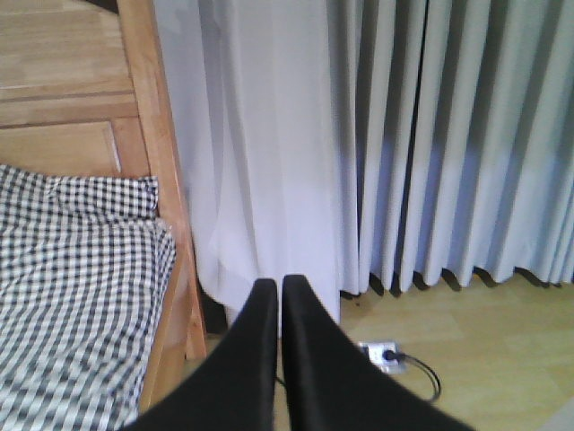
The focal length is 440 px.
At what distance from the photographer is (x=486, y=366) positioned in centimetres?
127.1

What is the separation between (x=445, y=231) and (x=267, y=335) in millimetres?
1475

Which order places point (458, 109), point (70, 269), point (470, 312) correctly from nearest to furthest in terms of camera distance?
point (70, 269) → point (458, 109) → point (470, 312)

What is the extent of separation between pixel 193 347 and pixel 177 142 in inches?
23.70

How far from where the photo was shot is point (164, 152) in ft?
3.397

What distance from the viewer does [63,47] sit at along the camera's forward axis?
0.936 m

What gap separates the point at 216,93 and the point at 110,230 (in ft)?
1.410

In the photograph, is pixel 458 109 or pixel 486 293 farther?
pixel 486 293

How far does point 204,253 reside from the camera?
1.219m

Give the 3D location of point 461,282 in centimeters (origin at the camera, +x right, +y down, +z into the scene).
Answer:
(63.1, 29.3, 153.4)

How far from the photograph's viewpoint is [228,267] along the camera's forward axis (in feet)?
4.001

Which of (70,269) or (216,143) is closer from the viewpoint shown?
(70,269)

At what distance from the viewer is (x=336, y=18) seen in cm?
112.7

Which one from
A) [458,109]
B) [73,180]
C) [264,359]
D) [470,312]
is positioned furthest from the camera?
[470,312]

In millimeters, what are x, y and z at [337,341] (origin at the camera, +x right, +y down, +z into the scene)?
(12, 28, 85)

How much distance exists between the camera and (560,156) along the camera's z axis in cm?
138.4

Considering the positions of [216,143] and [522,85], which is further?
[522,85]

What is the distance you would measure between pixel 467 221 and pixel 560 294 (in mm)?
429

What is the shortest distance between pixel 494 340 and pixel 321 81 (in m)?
0.940

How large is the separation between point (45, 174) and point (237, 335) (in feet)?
3.611

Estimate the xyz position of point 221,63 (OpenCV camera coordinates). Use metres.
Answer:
(-0.137, -0.326, 1.087)

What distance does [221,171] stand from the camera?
1186 mm

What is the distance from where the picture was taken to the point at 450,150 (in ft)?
4.330
